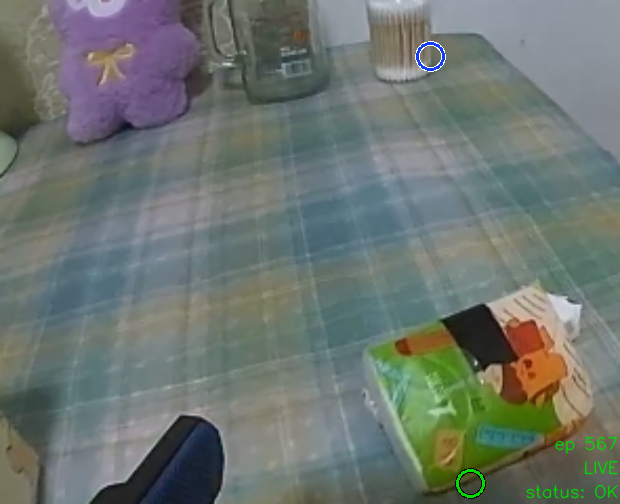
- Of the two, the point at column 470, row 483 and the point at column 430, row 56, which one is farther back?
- I think the point at column 430, row 56.
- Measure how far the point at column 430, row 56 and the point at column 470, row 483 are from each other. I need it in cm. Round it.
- About 45 cm apart.
